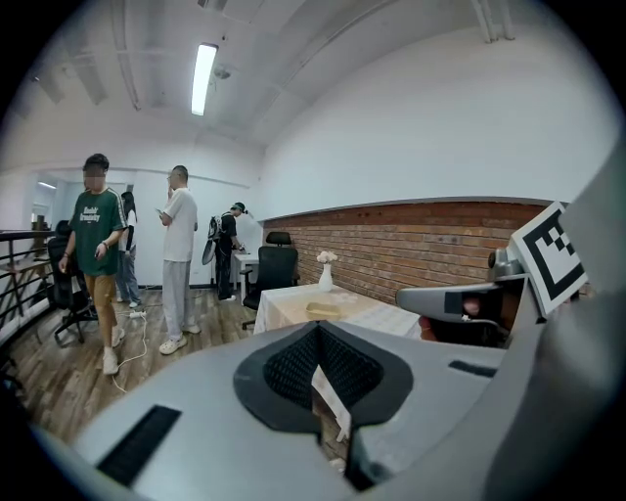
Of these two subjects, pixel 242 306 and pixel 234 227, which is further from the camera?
pixel 234 227

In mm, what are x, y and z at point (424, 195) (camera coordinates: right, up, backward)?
(650, 322, -735)

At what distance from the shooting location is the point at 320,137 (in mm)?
1469

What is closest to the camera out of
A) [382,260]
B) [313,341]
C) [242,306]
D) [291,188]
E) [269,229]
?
[313,341]

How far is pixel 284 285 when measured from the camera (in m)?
1.77

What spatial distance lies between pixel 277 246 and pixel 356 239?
1246 millimetres

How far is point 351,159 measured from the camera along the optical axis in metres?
1.14

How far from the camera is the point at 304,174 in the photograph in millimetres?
1674

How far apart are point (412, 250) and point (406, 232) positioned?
0.431 feet

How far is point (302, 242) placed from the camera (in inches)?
74.51

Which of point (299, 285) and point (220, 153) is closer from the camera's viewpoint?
point (299, 285)

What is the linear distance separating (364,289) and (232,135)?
3.64 metres

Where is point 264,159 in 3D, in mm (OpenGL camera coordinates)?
(-1106, 1994, -2877)

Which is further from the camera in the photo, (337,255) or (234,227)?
(234,227)

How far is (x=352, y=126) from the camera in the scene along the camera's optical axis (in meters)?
1.12

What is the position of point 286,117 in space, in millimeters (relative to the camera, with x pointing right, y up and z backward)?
(-485, 2226, -1993)

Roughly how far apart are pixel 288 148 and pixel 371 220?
186.6cm

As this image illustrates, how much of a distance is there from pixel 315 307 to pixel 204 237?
8.885 ft

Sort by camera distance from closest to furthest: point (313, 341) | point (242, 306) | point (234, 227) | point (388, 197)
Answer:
point (313, 341), point (388, 197), point (242, 306), point (234, 227)

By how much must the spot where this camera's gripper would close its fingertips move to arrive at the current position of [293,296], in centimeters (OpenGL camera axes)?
(-14.3, -25.1, -82.0)

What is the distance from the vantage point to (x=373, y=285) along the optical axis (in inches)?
44.19

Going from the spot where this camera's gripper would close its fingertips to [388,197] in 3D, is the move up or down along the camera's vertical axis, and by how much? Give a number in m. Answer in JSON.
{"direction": "up", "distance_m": 0.406}

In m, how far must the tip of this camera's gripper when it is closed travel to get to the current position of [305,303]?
0.76

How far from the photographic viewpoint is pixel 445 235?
74.2 cm

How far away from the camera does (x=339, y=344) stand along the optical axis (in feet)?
0.26

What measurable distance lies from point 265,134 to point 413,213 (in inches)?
121.39

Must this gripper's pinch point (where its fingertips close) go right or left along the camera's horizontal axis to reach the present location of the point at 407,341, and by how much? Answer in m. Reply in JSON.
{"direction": "right", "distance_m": 0.047}
